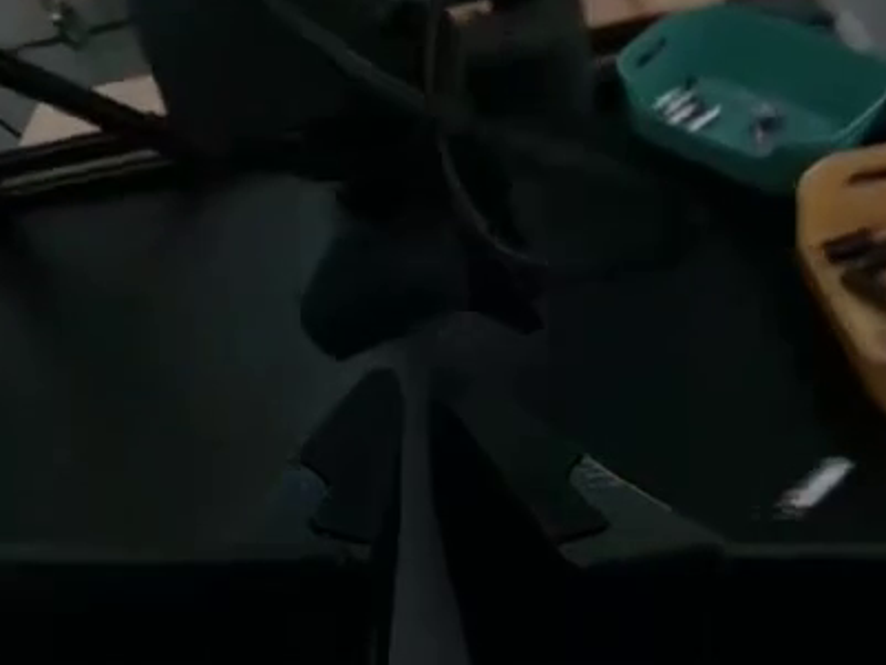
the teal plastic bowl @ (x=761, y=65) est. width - 16cm.
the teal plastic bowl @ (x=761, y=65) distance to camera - 51cm.
